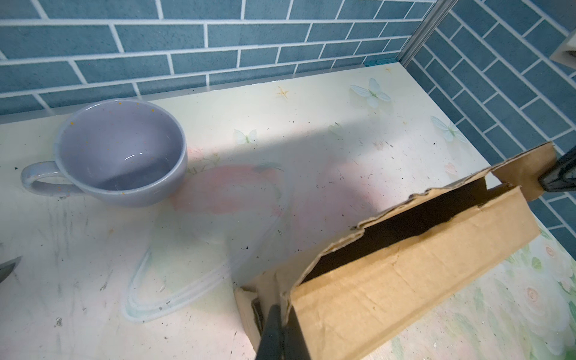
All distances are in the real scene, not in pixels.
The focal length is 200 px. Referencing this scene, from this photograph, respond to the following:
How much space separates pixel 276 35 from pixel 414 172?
0.40 metres

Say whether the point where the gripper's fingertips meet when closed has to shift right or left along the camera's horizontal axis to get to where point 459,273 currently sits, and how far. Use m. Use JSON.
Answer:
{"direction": "right", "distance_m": 0.126}

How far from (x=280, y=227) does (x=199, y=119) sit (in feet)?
0.74

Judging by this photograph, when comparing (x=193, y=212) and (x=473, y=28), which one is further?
(x=473, y=28)

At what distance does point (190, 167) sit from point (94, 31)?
20.1 centimetres

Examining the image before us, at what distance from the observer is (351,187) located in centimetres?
37.9

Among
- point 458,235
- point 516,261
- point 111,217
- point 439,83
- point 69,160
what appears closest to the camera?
point 458,235

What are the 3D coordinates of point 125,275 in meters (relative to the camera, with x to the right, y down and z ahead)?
(-0.182, 0.086, 0.236)

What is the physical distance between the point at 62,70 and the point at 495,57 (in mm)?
902

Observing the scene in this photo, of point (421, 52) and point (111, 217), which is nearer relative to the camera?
point (111, 217)

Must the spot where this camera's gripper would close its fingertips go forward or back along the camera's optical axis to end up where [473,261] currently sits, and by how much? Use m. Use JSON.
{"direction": "forward", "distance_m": 0.052}

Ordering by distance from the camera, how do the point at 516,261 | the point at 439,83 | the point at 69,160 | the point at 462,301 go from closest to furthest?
the point at 69,160 → the point at 462,301 → the point at 516,261 → the point at 439,83

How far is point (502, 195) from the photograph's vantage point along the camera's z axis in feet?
0.56

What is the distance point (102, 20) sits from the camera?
0.27m

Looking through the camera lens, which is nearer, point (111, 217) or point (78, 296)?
point (78, 296)

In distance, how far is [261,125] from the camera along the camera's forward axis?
382mm

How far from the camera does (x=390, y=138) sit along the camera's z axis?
47.0 cm

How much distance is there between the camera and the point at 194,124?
1.130 ft

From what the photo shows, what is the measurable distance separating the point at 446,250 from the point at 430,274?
0.02 m

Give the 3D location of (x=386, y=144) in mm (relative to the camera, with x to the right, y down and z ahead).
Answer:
(241, -111, 457)

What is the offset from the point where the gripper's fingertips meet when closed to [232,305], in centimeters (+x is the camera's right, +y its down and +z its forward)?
(-5.9, 7.6, 15.8)

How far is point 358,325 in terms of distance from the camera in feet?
0.34

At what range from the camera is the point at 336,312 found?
10.3 cm

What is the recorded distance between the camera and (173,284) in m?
0.24

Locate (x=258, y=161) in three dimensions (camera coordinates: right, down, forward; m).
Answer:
(-0.038, -0.055, 0.348)

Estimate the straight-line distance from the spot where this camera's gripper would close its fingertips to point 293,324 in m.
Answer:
0.02

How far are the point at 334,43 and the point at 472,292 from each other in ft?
1.85
